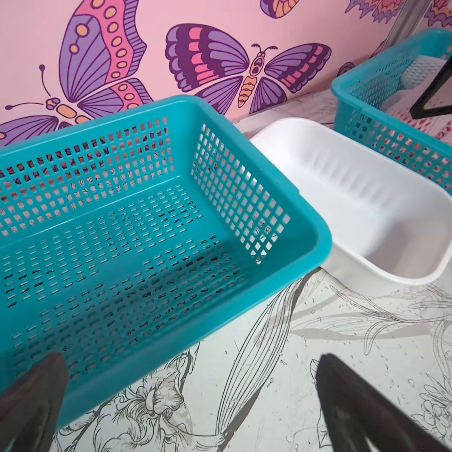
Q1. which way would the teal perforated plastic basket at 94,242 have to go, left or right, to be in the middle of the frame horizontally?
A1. Right.

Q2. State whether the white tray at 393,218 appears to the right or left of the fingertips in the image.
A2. Right.

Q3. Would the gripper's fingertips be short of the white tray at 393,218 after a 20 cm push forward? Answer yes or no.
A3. Yes.

